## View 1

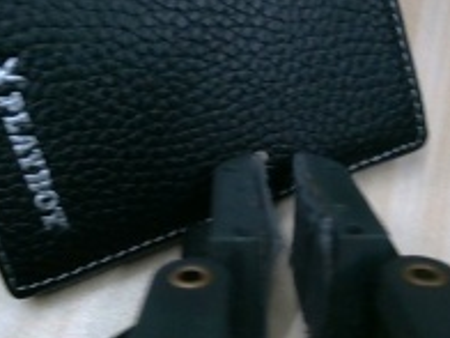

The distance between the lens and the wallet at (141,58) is 0.105 m.
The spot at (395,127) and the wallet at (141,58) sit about 0.061 m from each other.
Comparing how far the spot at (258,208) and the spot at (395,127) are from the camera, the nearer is the spot at (258,208).
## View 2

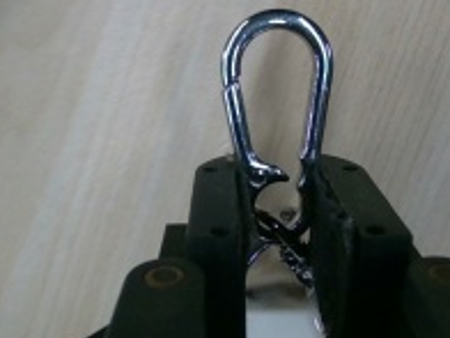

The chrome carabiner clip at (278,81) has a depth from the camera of 0.120 m.
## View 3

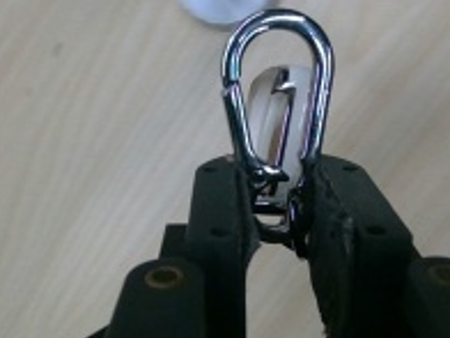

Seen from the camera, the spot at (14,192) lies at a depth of 0.323 m.
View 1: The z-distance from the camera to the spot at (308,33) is 0.112 m.
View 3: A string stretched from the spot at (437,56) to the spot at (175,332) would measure 0.248 m.
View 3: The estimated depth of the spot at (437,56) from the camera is 0.263 m.
